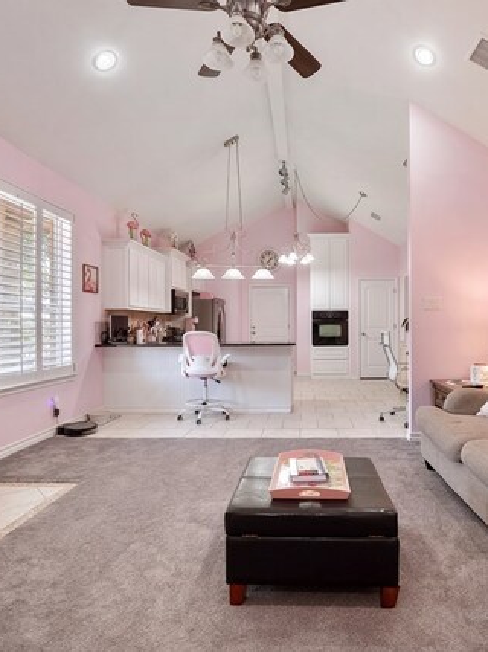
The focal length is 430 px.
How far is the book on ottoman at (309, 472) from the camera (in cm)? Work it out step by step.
Endpoints: (268, 489), (351, 489)
Real size ≈ 34.3 cm
Size in pixels = 351 - 268 = 83 px
Depth = focal length · real size / size in pixels = 430 · 34.3 / 83 = 177.7 cm
